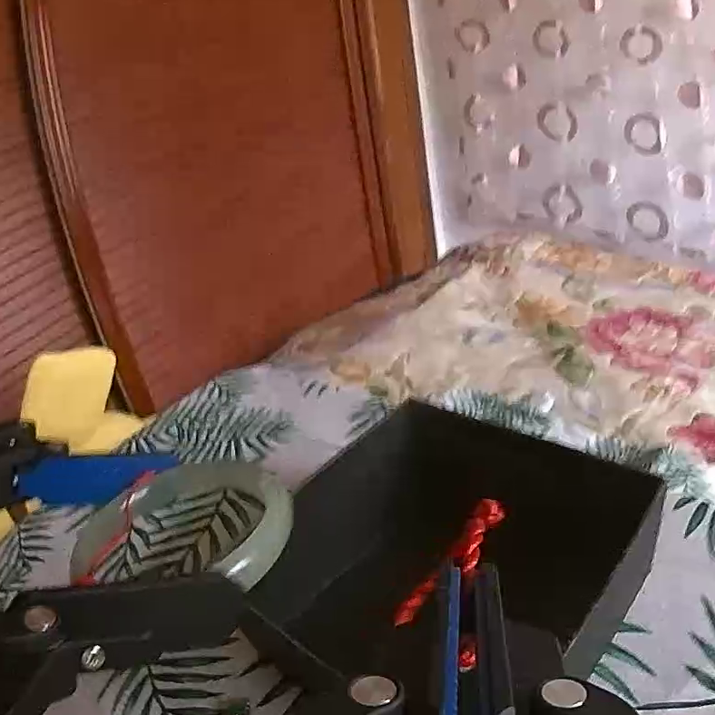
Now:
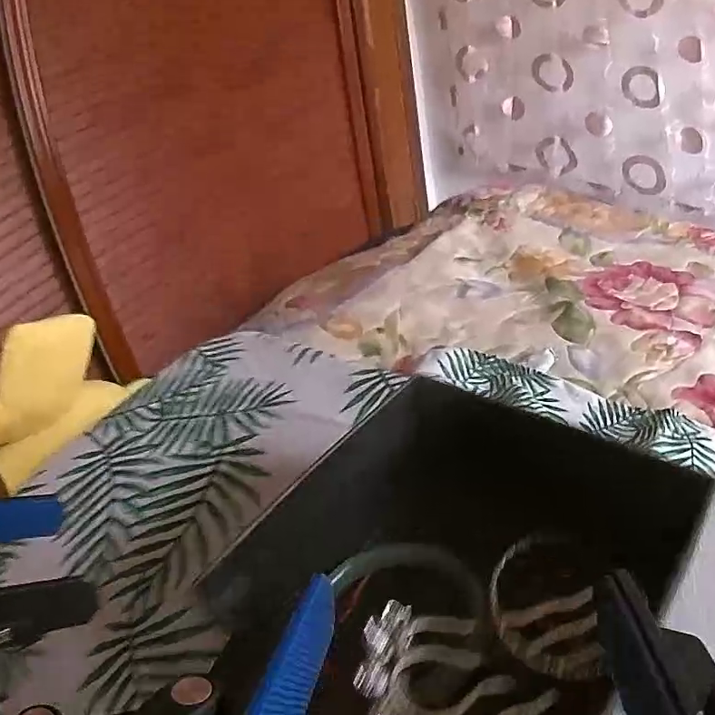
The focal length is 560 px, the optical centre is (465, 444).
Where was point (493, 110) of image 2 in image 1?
[500, 159]
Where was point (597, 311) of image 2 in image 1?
[597, 355]
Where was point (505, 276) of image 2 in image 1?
[510, 322]
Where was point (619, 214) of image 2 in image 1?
[621, 261]
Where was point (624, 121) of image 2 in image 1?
[628, 168]
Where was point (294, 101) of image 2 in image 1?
[307, 150]
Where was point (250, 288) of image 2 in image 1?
[264, 331]
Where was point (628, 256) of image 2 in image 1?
[629, 301]
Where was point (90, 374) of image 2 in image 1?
[109, 406]
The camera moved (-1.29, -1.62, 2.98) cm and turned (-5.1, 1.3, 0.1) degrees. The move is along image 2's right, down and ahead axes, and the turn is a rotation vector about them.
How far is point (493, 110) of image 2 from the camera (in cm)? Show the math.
In image 1: (500, 159)
Lens distortion: too large to triangulate
Depth ≈ 183.3 cm
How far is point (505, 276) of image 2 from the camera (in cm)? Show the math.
In image 1: (510, 322)
Lens distortion: small
With the camera's turn undone = (510, 322) rotated by (5.1, -1.3, -0.1) degrees = (498, 269)
Parallax in x = 498 - 505 = -7 px, too small to triangulate
Depth ≈ 100.4 cm
